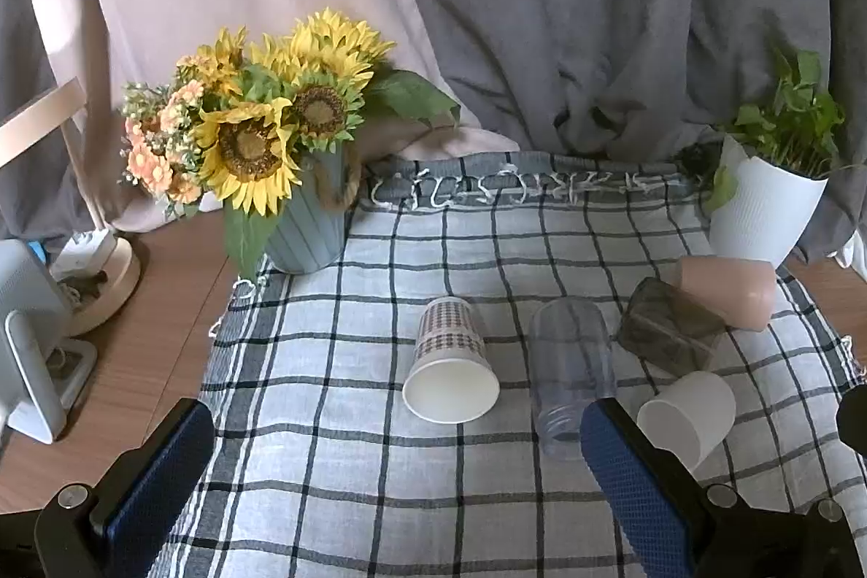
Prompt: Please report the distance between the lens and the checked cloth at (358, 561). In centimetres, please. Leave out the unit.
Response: 27.4

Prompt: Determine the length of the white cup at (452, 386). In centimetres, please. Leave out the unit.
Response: 9.7

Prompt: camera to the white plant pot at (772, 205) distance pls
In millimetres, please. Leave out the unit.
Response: 345

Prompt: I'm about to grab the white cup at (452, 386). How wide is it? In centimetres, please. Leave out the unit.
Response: 6.2

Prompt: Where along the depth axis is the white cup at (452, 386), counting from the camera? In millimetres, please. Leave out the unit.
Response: 328

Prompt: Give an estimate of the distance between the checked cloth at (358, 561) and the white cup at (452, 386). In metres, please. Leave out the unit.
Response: 0.150

